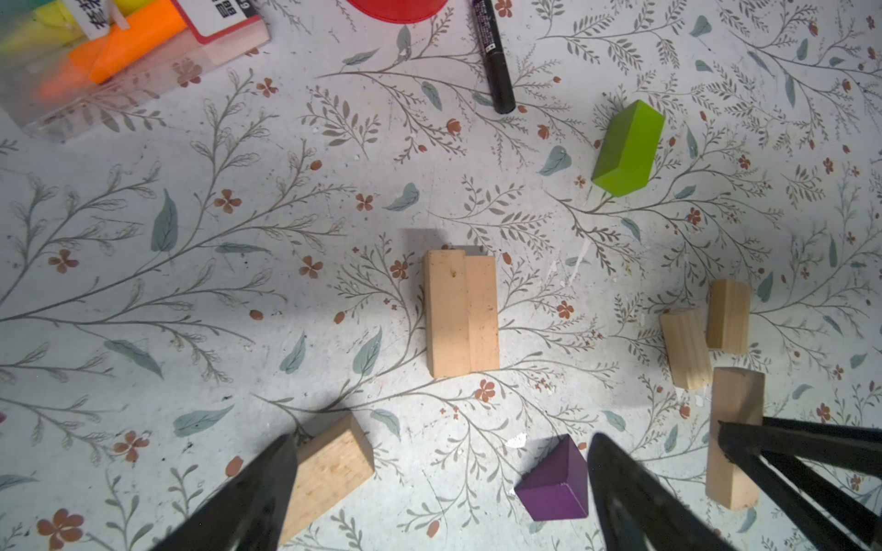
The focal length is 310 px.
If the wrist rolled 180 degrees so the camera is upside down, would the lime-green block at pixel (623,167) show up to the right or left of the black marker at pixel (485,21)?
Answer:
left
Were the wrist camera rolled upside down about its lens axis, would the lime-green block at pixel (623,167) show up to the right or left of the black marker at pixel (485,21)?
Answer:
left
